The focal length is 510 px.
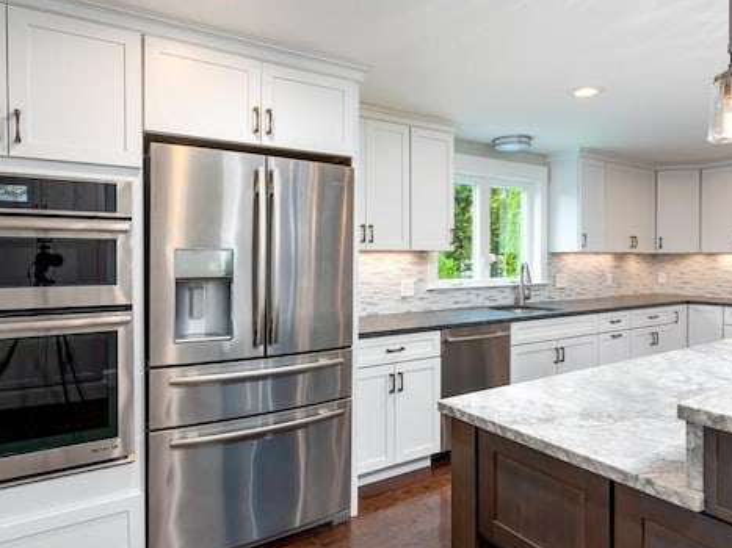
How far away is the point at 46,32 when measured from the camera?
1865 mm

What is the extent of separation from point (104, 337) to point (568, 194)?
4012 millimetres

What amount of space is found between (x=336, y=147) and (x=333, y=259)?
565mm

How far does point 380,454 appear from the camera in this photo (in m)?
2.95

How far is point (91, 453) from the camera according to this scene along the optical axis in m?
1.96

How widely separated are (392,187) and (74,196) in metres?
1.98

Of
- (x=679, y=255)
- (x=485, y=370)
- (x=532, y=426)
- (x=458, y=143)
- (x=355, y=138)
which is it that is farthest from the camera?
(x=679, y=255)

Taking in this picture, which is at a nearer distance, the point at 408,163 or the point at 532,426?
the point at 532,426

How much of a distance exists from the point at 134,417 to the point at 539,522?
61.8 inches

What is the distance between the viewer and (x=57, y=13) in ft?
6.15

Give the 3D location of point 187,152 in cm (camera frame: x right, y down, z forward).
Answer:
(-74, -50, 209)

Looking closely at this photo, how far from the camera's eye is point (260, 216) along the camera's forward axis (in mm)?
2256

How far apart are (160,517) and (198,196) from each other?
1.33m

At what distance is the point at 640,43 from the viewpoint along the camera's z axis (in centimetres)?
228

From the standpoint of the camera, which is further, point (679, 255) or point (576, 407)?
point (679, 255)

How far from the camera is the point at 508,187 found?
457 centimetres

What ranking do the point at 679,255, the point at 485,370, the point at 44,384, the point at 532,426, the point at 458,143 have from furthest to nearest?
the point at 679,255 > the point at 458,143 > the point at 485,370 > the point at 44,384 > the point at 532,426

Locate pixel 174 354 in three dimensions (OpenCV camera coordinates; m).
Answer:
(-0.79, 0.33, 2.09)

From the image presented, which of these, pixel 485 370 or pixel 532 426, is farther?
pixel 485 370

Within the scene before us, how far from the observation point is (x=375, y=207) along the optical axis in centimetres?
332

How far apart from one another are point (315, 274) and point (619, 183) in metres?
3.74

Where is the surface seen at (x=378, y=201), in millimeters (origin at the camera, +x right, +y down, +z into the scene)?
(83, -481, 3329)

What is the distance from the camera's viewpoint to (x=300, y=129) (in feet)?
7.97
